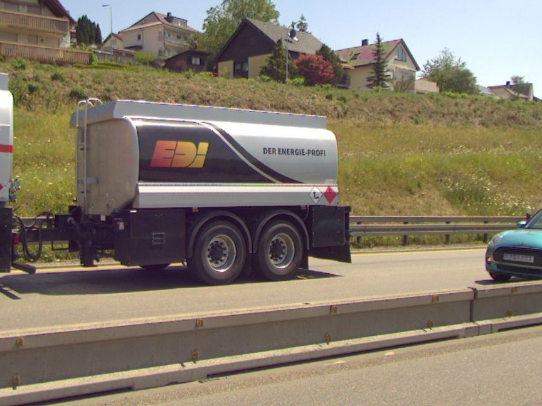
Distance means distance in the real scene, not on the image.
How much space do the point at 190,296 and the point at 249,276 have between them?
2.52 metres

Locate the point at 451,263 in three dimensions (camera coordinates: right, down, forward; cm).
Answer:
(377, 124, 1404)

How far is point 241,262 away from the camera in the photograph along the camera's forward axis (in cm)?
1071

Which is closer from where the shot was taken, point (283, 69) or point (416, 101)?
point (416, 101)

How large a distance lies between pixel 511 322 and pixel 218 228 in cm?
455

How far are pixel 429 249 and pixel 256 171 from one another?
8.21 metres

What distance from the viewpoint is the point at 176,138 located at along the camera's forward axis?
9755 mm

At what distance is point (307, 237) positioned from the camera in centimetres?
1167

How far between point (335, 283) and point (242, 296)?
6.93 ft

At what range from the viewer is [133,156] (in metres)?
10.1

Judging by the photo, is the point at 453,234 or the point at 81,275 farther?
the point at 453,234

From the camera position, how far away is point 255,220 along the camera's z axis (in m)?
10.8

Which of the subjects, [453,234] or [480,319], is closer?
[480,319]

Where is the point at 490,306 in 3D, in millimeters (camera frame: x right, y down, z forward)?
(2522, 1162, 7798)

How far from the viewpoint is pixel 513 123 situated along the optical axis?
61574 mm

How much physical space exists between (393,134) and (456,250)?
2929cm

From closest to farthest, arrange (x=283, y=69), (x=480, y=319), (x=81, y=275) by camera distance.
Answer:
1. (x=480, y=319)
2. (x=81, y=275)
3. (x=283, y=69)

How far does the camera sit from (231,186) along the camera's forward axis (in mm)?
10384

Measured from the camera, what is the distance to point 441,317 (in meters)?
7.20

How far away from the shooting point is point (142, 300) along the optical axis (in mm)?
8003

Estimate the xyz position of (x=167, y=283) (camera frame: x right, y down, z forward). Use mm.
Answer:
(-1619, 1214, 9553)

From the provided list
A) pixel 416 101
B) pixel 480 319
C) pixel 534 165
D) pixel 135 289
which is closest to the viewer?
pixel 480 319

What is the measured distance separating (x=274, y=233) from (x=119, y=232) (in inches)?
108
